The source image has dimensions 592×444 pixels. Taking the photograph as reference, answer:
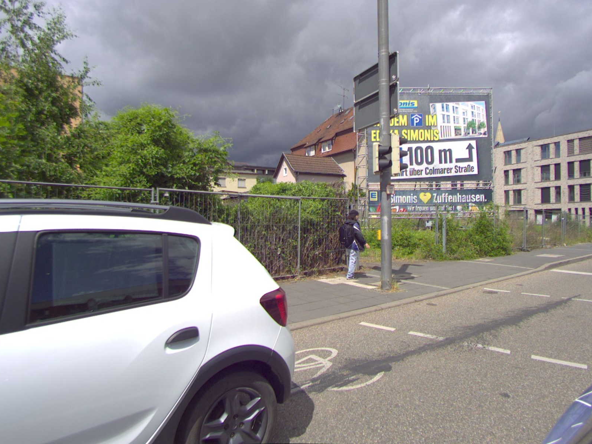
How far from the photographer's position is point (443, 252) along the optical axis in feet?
43.6

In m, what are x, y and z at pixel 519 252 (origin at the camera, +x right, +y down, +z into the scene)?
(9.35, 1.21, 15.50)

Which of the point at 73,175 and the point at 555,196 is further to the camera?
the point at 555,196

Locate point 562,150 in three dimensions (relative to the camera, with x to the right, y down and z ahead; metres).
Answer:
(40.53, -10.42, 56.18)

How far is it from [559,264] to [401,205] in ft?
21.8

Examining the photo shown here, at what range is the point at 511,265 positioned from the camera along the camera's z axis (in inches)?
453

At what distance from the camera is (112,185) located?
6.38 m

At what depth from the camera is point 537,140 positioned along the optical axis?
2335 inches

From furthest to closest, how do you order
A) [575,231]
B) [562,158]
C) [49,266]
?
1. [562,158]
2. [575,231]
3. [49,266]

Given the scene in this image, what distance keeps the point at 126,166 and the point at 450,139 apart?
14890mm

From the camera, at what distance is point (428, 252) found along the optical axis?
44.2ft

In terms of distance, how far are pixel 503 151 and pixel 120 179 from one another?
70.2 meters

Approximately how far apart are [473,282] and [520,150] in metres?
65.0

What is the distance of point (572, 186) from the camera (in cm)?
5533

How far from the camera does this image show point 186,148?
794 cm

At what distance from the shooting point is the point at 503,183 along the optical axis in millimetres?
64389

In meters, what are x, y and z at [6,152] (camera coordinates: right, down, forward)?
(-4.73, -1.09, 5.93)

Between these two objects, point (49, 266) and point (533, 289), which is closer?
point (49, 266)

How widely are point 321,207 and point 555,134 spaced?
6278 centimetres

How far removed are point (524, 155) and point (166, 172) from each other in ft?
223

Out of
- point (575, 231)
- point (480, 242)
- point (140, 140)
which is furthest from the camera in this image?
point (575, 231)

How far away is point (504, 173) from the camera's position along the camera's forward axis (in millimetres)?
64120

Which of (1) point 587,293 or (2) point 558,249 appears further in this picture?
(2) point 558,249
